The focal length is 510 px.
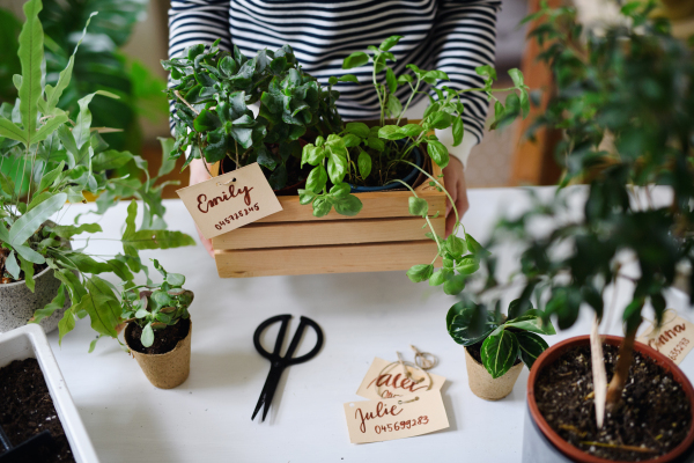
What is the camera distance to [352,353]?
0.92 meters

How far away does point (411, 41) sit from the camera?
1.26 m

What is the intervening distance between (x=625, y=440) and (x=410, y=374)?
0.36 meters

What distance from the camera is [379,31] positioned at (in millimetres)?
1247

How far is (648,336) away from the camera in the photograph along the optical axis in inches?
31.6

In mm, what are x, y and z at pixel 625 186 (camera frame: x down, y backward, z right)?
(-38, -435, 238)

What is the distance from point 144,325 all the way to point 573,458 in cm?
64

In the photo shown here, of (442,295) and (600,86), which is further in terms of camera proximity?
(442,295)

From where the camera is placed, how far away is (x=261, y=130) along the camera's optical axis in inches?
30.1

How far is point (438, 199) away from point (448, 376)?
308mm

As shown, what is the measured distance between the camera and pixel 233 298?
1047 millimetres

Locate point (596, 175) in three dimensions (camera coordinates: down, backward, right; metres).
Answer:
(-0.05, -0.44, 0.22)

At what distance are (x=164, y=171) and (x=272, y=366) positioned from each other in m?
0.46

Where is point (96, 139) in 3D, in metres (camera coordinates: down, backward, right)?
(-0.17, -0.96, -0.47)

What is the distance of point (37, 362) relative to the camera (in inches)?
31.6

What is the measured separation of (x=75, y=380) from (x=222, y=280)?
329 millimetres

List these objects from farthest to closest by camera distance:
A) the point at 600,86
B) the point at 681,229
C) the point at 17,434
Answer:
the point at 17,434 > the point at 681,229 > the point at 600,86

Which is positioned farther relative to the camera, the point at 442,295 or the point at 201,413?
the point at 442,295

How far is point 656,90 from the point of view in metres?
0.35

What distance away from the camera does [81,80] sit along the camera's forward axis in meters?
2.17

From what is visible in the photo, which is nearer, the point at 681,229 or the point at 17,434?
the point at 681,229

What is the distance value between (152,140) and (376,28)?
211 cm

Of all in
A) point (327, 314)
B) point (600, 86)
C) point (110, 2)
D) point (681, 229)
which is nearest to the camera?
point (600, 86)
